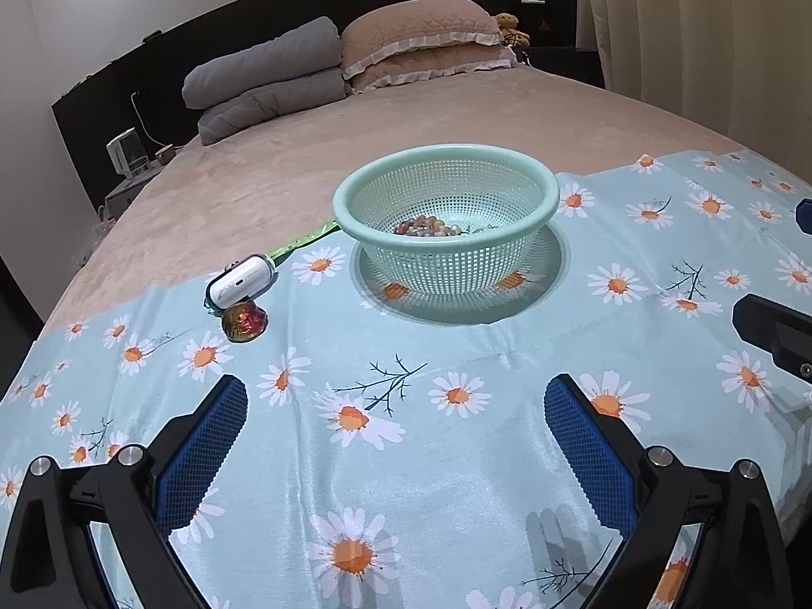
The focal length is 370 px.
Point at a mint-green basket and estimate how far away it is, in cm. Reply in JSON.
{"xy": [500, 195], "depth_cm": 40.5}
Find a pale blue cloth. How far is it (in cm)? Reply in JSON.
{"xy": [430, 516], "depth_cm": 18.1}
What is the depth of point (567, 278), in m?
0.315
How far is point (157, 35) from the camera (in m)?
1.279
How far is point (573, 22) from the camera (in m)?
1.513
